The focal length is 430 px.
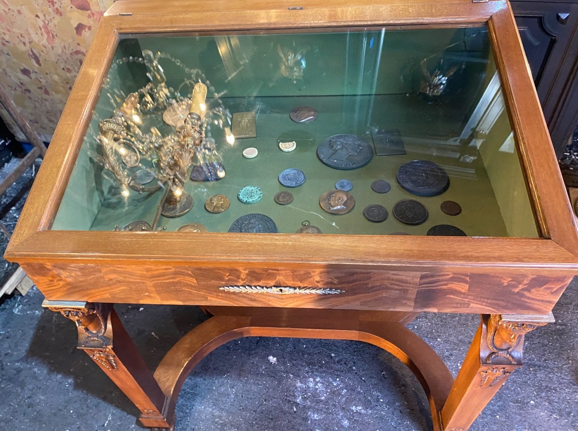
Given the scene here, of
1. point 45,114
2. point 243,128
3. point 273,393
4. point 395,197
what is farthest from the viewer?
point 45,114

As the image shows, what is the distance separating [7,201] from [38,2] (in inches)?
40.4

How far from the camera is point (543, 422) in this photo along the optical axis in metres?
1.50

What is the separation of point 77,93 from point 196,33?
43 centimetres

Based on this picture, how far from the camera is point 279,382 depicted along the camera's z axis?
5.46 feet

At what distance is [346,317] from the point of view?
1.62 meters

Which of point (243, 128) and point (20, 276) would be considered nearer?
point (243, 128)

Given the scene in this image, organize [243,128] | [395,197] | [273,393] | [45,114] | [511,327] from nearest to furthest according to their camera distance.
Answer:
[511,327], [395,197], [243,128], [273,393], [45,114]

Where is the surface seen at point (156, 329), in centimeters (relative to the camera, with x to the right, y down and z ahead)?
(-57, 49, 183)

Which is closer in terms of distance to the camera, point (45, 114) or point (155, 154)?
point (155, 154)

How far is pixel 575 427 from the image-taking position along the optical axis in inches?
58.2

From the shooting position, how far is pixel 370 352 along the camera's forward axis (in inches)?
68.3

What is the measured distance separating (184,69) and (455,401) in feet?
4.41

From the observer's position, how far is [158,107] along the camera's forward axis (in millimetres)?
1378

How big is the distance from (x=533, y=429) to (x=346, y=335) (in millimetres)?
710

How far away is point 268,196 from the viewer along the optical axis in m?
1.14

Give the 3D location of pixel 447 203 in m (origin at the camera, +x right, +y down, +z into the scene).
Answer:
(0.40, -0.03, 1.08)

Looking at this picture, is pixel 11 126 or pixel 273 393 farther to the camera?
pixel 11 126

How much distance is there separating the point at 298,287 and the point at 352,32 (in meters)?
0.84

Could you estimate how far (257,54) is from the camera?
1.41 metres

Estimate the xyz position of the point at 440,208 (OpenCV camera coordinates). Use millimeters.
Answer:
(377, -17, 1067)

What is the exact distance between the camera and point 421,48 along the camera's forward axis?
4.39ft

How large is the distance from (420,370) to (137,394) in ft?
3.13
